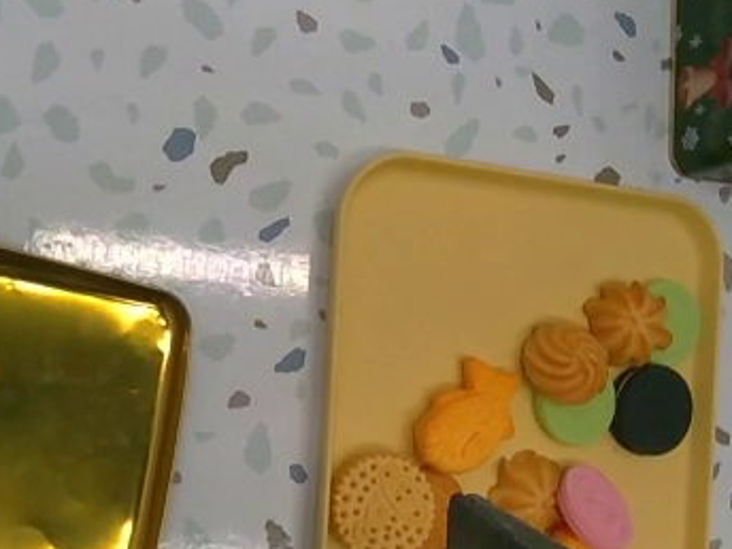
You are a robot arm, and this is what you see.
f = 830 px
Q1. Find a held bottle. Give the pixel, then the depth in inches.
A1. held bottle not found

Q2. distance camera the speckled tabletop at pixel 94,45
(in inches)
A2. 13.2 inches

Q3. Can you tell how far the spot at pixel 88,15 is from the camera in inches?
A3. 13.2 inches

